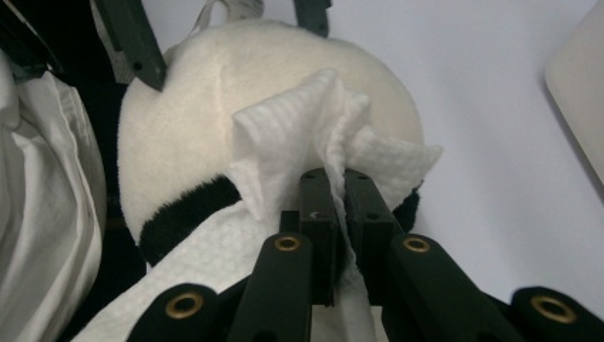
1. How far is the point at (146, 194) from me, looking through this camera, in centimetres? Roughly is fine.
13 centimetres.
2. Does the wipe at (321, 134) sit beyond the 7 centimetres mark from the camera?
Yes.
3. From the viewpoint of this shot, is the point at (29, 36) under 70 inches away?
Yes.
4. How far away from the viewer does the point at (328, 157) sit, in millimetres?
105 millimetres.
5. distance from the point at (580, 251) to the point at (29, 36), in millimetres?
1652 millimetres.
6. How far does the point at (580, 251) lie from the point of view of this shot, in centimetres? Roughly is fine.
21 centimetres.
